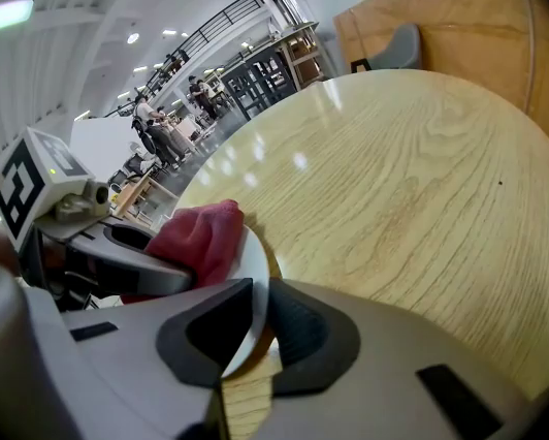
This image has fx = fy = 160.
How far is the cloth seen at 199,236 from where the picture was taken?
Approx. 12.8 cm
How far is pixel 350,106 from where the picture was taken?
Approx. 19.0 cm
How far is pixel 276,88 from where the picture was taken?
Approx. 197.2 cm
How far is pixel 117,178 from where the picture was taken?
Approx. 283.5 cm
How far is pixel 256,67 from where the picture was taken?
Approx. 148.1 cm
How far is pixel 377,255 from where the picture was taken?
Approx. 9.2 cm
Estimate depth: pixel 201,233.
Approx. 12.9 cm
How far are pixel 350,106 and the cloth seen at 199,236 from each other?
Approx. 26.8 cm
